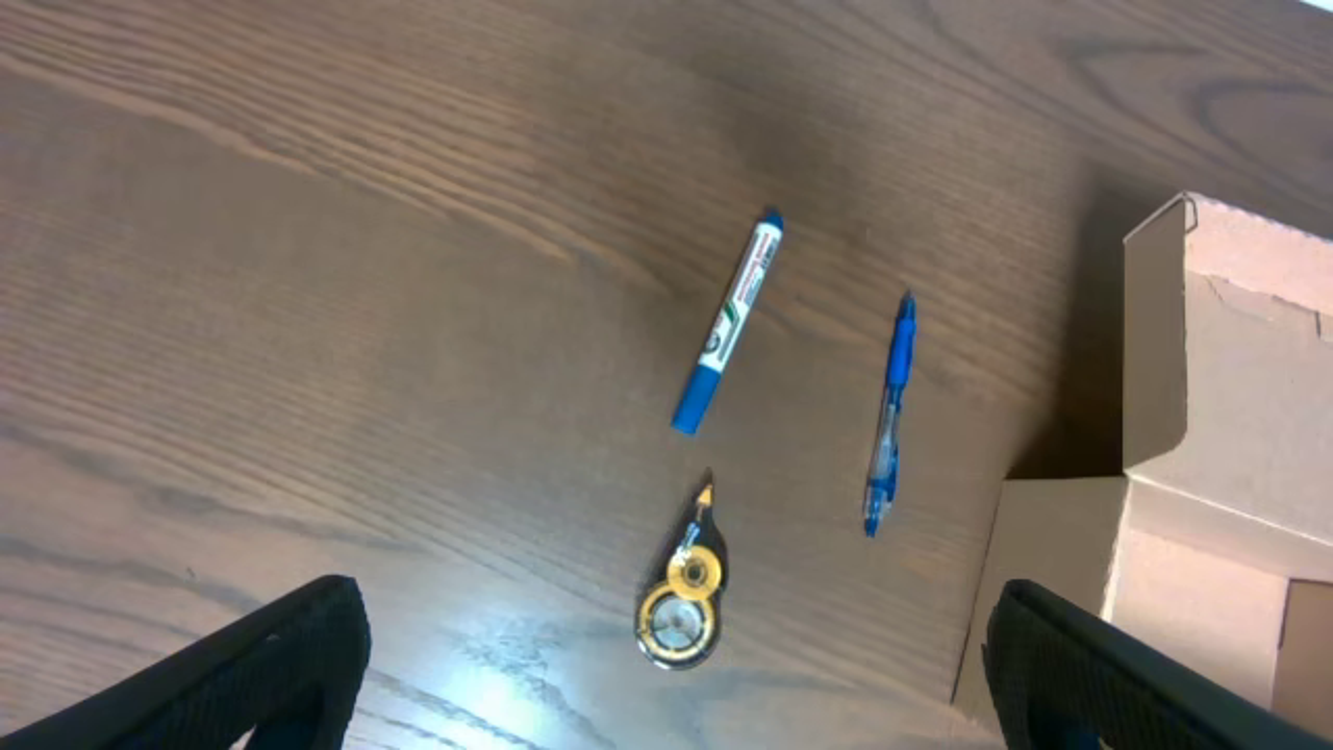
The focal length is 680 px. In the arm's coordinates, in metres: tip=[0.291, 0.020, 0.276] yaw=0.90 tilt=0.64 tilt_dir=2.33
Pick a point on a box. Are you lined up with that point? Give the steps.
Box: pixel (1173, 544)
Spot straight below the gripper: (615, 526)
Gap right in the picture ≈ 0.333 m
Gap up in the picture ≈ -0.011 m
Picture right, in the arm's axes = (cos(yaw), sin(yaw)) = (cos(0.90), sin(0.90)) = (0.622, 0.783)
Picture up, in the arm's axes = (-sin(yaw), cos(yaw)) = (-0.783, 0.622)
Move = gap right × picture right + gap up × picture up = 0.333 × (0.622, 0.783) + (-0.011) × (-0.783, 0.622) = (0.216, 0.254) m
Goal = tip + move = (0.291, 0.020) + (0.216, 0.254) = (0.507, 0.274) m
Length of the move = √(0.216² + 0.254²) = 0.333 m
Lined up (within 0.02 m)? 0.333 ≥ 0.02, so no
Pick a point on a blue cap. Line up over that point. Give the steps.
Blue cap: pixel (696, 396)
Spot straight below the gripper: (615, 526)
Gap right in the picture ≈ 0.044 m
Gap up in the picture ≈ 0.072 m
Picture right, in the arm's axes = (cos(yaw), sin(yaw)) = (cos(0.90), sin(0.90)) = (0.622, 0.783)
Picture up, in the arm's axes = (-sin(yaw), cos(yaw)) = (-0.783, 0.622)
Move = gap right × picture right + gap up × picture up = 0.044 × (0.622, 0.783) + 0.072 × (-0.783, 0.622) = (-0.029, 0.079) m
Goal = tip + move = (0.291, 0.020) + (-0.029, 0.079) = (0.262, 0.099) m
Length of the move = √((-0.029)² + 0.079²) = 0.084 m
Lined up to begin with (within 0.02 m)? 0.084 ≥ 0.02, so no
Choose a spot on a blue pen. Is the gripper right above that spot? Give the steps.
Blue pen: pixel (882, 482)
Spot straight below the gripper: (615, 526)
Gap right in the picture ≈ 0.152 m
Gap up in the picture ≈ 0.025 m
Picture right, in the arm's axes = (cos(yaw), sin(yaw)) = (cos(0.90), sin(0.90)) = (0.622, 0.783)
Picture up, in the arm's axes = (-sin(yaw), cos(yaw)) = (-0.783, 0.622)
Move = gap right × picture right + gap up × picture up = 0.152 × (0.622, 0.783) + 0.025 × (-0.783, 0.622) = (0.075, 0.135) m
Goal = tip + move = (0.291, 0.020) + (0.075, 0.135) = (0.366, 0.155) m
Length of the move = √(0.075² + 0.135²) = 0.154 m
Lined up (within 0.02 m)? 0.154 ≥ 0.02, so no
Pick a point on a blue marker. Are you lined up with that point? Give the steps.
Blue marker: pixel (765, 238)
Spot straight below the gripper: (615, 526)
Gap right in the picture ≈ 0.084 m
Gap up in the picture ≈ 0.166 m
Picture right, in the arm's axes = (cos(yaw), sin(yaw)) = (cos(0.90), sin(0.90)) = (0.622, 0.783)
Picture up, in the arm's axes = (-sin(yaw), cos(yaw)) = (-0.783, 0.622)
Move = gap right × picture right + gap up × picture up = 0.084 × (0.622, 0.783) + 0.166 × (-0.783, 0.622) = (-0.078, 0.169) m
Goal = tip + move = (0.291, 0.020) + (-0.078, 0.169) = (0.213, 0.189) m
Length of the move = √((-0.078)² + 0.169²) = 0.186 m
Lined up (within 0.02 m)? 0.186 ≥ 0.02, so no
